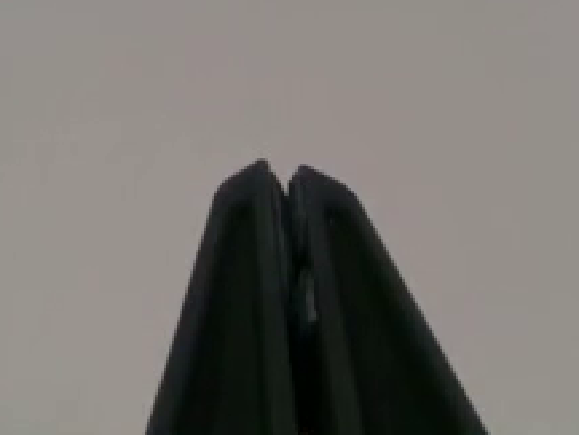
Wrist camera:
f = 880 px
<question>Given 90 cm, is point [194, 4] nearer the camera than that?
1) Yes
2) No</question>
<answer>1</answer>
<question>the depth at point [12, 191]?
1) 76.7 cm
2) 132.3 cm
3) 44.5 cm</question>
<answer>3</answer>
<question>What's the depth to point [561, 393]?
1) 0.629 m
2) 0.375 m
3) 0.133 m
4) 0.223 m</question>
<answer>2</answer>
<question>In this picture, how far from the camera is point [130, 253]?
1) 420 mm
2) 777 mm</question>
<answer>1</answer>
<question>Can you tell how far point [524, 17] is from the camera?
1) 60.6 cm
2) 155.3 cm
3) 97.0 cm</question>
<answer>1</answer>
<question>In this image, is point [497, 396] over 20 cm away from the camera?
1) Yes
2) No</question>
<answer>1</answer>
